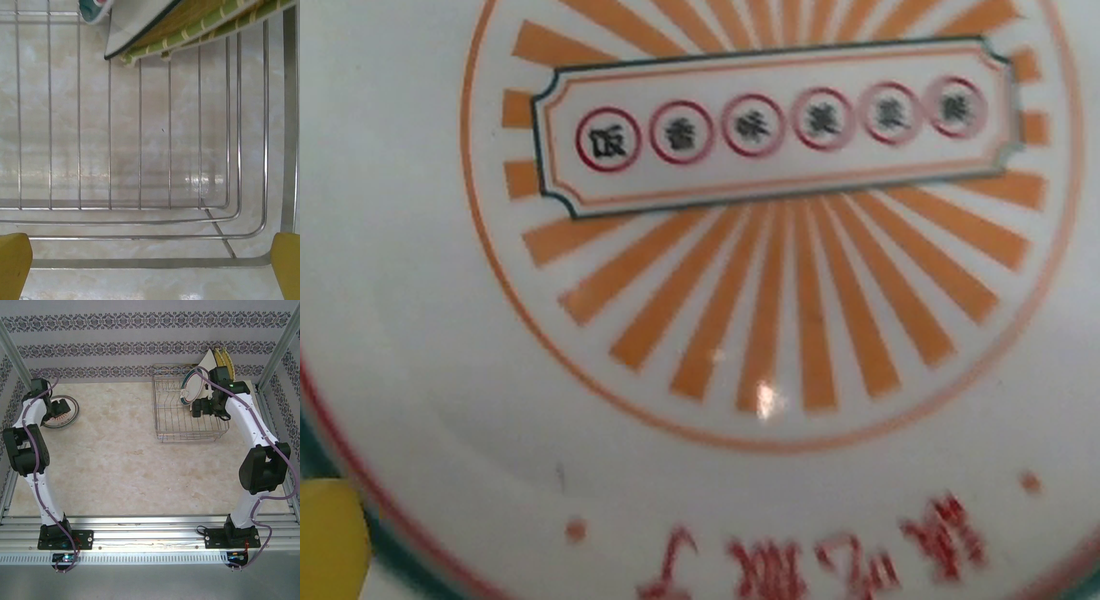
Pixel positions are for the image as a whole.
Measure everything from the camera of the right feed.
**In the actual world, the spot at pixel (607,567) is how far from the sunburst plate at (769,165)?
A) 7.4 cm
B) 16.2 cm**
A

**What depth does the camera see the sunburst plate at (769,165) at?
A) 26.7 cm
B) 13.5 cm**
B

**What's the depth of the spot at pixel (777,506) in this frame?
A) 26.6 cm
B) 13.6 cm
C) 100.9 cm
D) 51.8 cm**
B

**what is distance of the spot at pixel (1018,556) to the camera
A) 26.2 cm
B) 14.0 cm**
B

